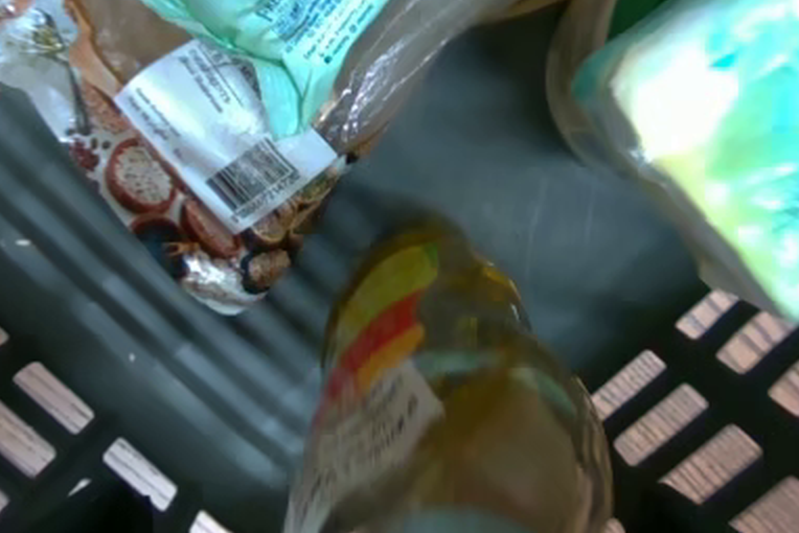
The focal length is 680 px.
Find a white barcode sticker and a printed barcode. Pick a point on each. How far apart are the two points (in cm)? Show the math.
White barcode sticker: pixel (191, 105), depth ≈ 17.7 cm
Printed barcode: pixel (260, 172), depth ≈ 18.3 cm
Gap across the image ≈ 2.4 cm
Depth gap = 18.3 - 17.7 = 0.6 cm
Distance = √(gap across the image² + depth gap²) = √(2.4² + 0.6²) = 2.5 cm
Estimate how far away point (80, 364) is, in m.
0.221
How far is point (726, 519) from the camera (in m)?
0.145
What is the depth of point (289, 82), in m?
0.163
